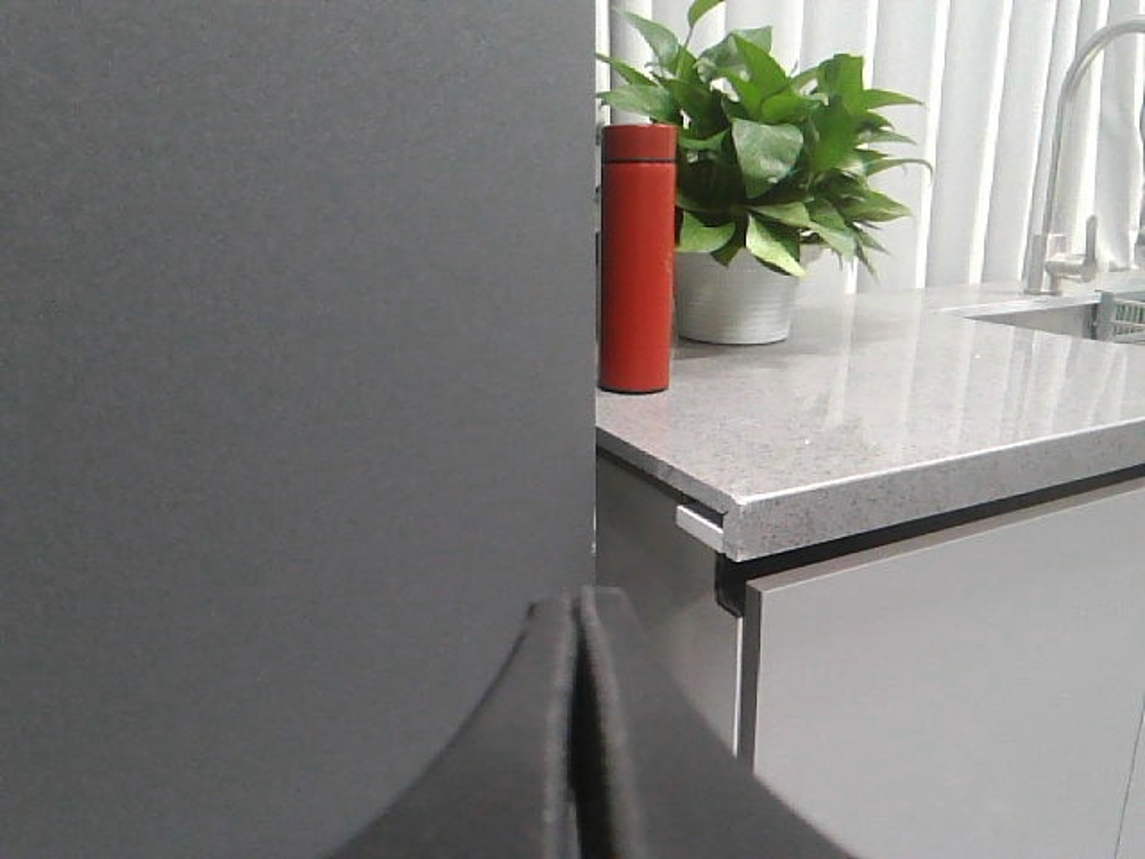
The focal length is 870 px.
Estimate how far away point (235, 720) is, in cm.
39.0
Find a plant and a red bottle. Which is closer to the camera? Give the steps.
Plant: at (761, 161), depth ≈ 85.1 cm
Red bottle: at (636, 256), depth ≈ 74.9 cm
Depths: 74.9 < 85.1
Closer to the camera: red bottle
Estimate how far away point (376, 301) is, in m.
0.38
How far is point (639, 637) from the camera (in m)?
0.10
